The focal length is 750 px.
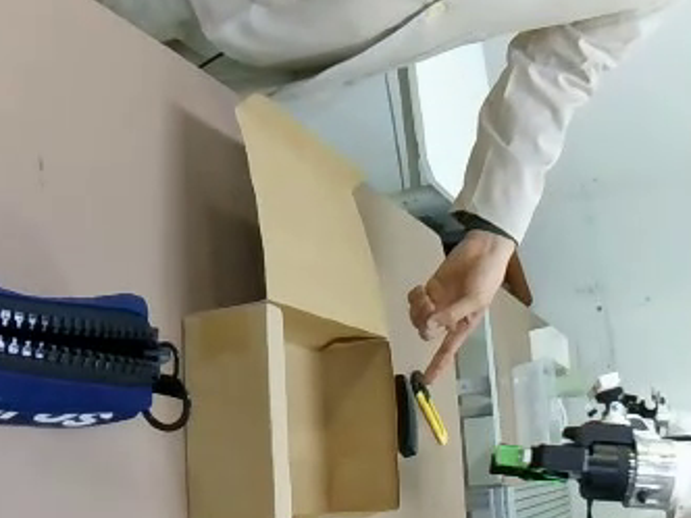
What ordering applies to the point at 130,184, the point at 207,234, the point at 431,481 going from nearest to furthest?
the point at 130,184
the point at 207,234
the point at 431,481

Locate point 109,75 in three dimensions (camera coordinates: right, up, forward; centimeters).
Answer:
(-19.5, 15.7, 60.0)

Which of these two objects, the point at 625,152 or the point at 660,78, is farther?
the point at 625,152

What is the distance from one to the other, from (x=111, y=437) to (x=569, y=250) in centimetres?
316.8

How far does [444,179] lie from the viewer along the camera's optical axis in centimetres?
137.0

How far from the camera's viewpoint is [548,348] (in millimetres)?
2376

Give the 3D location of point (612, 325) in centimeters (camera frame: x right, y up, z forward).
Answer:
(122.5, -28.3, 329.3)

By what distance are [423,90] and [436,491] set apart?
723 millimetres

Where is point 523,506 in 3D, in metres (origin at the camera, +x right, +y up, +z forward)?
(0.513, -0.689, 2.013)

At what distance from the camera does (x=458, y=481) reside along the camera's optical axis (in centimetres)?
117.0

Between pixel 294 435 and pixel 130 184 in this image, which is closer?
pixel 130 184

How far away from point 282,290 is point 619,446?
0.47m

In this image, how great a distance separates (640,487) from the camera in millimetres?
808

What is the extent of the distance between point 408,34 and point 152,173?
13.21 inches

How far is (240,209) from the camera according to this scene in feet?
2.45

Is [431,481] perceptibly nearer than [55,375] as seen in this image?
No

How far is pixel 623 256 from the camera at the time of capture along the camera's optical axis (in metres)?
3.32

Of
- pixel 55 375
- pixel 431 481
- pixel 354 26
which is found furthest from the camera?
pixel 431 481

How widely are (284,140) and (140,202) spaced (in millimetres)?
161

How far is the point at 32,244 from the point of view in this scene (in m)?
0.49

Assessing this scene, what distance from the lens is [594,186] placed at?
3.44 meters

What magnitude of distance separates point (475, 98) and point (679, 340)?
1.98 m

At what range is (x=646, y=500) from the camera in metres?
0.81
